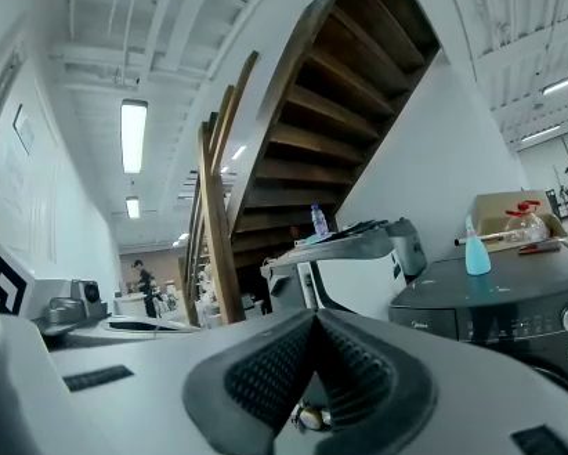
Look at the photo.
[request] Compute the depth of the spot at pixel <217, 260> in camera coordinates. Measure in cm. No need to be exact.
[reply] It's 170 cm away.
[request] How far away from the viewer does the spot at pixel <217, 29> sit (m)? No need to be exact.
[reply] 1.13 m from the camera.
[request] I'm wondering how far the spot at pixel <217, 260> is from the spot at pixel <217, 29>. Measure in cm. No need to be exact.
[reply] The distance is about 177 cm.
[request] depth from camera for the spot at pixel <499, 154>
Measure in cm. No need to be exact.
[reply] I'd estimate 113 cm.
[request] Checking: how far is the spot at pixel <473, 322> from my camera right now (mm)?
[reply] Close to 364 mm.
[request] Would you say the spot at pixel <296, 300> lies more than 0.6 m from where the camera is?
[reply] yep
